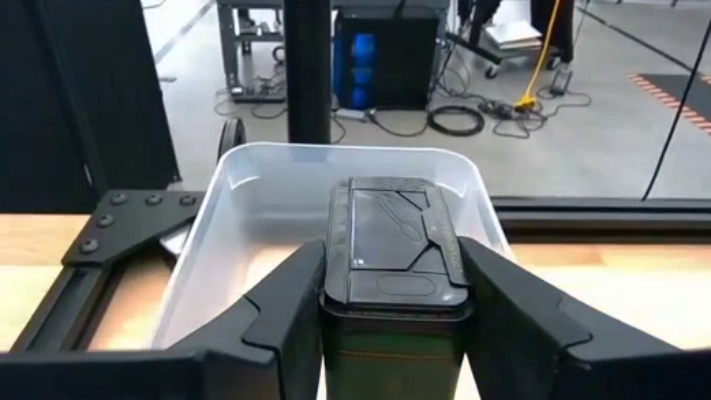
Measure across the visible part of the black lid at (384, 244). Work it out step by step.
Actual size ~ 2.9 cm
Edges: (327, 243), (458, 247)
Apparent size = sqrt((458 - 327)**2 + (247 - 243)**2) = 131 px
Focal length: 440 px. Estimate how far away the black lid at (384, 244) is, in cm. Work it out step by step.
Depth = focal length * actual size / apparent size = 440 * 2.9 / 131 = 9.7 cm
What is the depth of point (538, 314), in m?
0.066
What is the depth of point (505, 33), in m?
2.886
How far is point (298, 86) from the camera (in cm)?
132.9
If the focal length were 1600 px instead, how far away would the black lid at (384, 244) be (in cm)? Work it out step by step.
Depth = focal length * actual size / apparent size = 1600 * 2.9 / 131 = 35.4 cm
